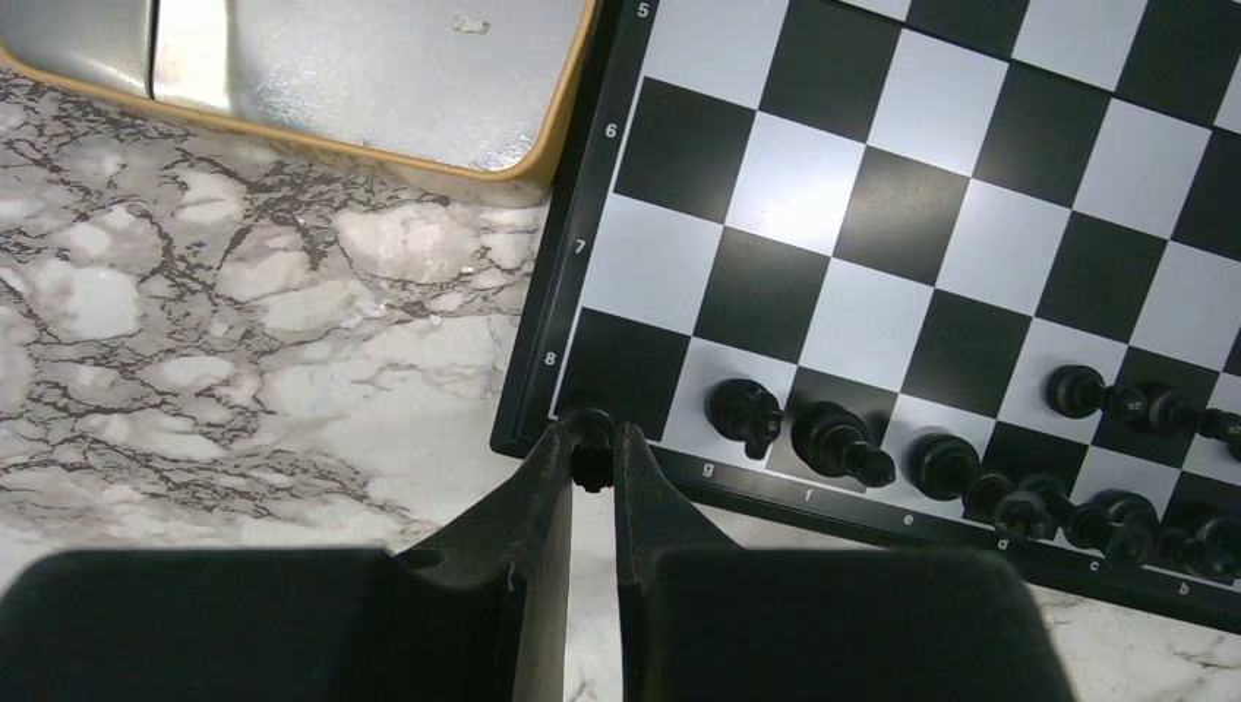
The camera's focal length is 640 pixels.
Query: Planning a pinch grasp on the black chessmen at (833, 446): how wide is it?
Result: 0.018 metres
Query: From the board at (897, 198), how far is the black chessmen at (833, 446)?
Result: 0.071 metres
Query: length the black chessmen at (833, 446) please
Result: 0.028 metres
